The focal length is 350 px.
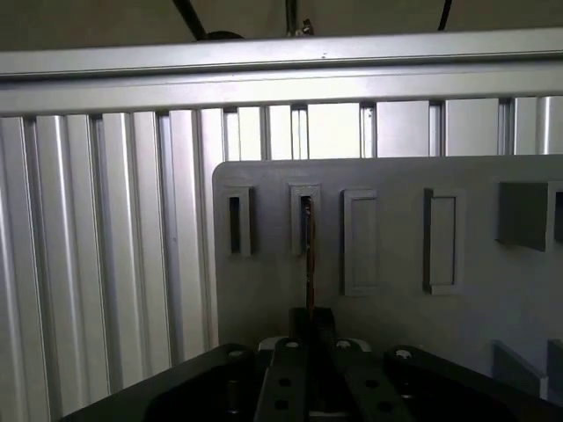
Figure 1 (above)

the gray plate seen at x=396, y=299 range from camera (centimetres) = 19.8
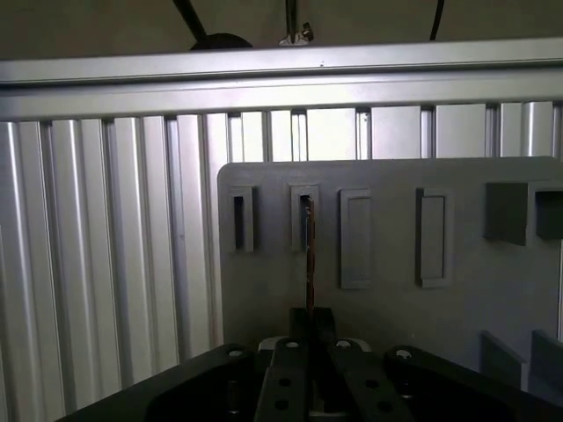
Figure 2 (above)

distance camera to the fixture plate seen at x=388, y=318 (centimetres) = 21.3
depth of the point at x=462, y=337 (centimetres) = 21.3
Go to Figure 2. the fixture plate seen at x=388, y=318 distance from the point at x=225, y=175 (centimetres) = 13.2
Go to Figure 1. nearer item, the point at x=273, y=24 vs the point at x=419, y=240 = point at x=419, y=240
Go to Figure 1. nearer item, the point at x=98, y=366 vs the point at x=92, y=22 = point at x=98, y=366
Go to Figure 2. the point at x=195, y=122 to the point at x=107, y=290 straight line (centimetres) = 12.3
